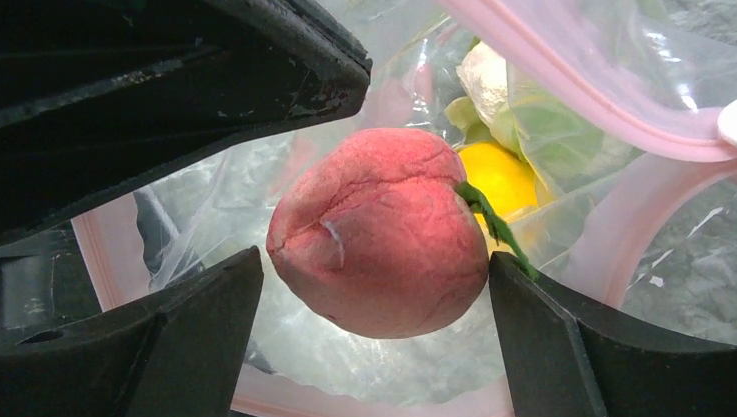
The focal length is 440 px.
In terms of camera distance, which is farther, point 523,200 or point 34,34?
point 523,200

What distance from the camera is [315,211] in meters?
0.125

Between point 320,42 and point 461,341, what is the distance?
0.877 feet

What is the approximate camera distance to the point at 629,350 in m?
0.061

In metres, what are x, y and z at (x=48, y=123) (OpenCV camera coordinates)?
(-0.048, -0.013, 0.068)

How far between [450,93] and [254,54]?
270 mm

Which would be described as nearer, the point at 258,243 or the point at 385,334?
the point at 385,334

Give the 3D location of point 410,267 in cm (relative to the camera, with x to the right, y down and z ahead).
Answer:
(1.2, 1.6, 11.9)

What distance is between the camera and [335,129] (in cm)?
36.4

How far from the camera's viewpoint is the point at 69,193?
76 millimetres

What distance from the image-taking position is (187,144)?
0.084 metres

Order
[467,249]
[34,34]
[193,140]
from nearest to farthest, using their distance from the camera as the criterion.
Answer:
1. [34,34]
2. [193,140]
3. [467,249]

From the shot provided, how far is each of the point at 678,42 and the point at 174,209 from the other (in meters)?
0.426

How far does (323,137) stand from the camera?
1.199 ft

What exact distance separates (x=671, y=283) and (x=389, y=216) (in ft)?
0.803

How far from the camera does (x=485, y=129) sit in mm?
270

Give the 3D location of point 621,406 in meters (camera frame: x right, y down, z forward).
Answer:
(0.038, 0.030, 0.062)

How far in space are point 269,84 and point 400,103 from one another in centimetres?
27.4

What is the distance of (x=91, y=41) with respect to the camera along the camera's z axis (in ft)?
0.199

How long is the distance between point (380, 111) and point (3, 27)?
30.5 centimetres

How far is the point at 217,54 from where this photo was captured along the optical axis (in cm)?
7.0

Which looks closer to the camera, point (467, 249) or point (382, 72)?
point (467, 249)

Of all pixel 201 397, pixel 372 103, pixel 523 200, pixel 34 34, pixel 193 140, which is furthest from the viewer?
pixel 372 103
